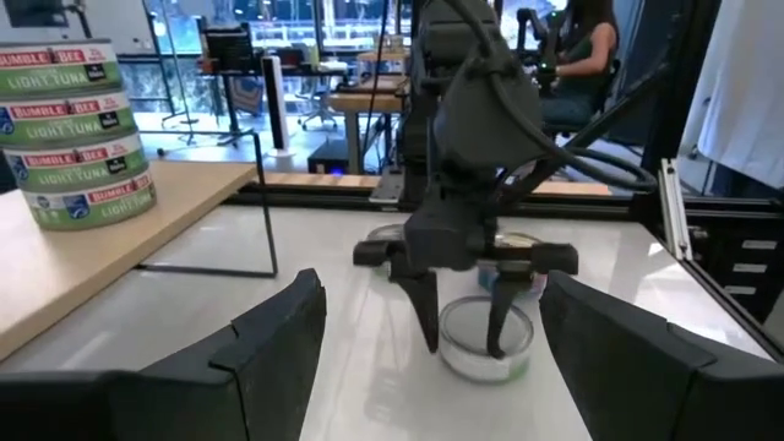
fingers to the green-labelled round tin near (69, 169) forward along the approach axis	17 cm.
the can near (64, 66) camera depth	25 cm.
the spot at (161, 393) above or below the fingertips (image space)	Below.
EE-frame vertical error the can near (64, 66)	Up: 6 cm.
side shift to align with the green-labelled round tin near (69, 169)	Left: 24 cm.
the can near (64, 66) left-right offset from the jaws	Left: 23 cm.
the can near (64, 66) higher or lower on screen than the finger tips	Higher.
